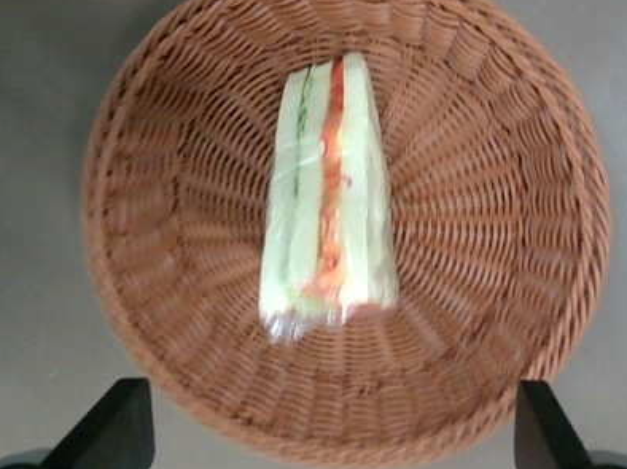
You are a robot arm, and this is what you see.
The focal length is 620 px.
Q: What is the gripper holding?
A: Nothing
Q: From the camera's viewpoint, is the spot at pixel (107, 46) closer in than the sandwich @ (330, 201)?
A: no
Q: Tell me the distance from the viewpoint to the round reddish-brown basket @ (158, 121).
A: 367 mm
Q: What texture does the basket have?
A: It has a woven wicker texture with strands radiating from the centre.
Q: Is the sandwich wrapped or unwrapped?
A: Wrapped in clear plastic
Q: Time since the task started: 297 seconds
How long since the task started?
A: 297 seconds
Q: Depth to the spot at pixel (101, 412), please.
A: 137 mm
